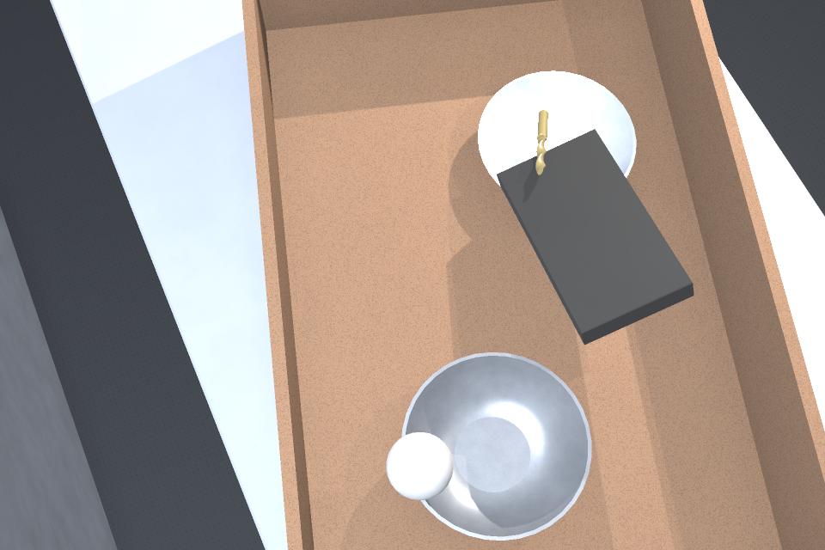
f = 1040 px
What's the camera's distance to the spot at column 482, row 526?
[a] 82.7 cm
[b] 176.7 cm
[a]
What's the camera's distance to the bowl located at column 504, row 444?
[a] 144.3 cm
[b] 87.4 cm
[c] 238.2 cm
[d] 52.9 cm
[b]
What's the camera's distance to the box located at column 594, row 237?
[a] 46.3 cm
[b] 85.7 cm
[b]
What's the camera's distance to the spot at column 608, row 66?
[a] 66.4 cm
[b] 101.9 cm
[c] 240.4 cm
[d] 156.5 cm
[b]
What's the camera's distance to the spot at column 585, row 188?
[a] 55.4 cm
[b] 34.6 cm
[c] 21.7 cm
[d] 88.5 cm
[d]
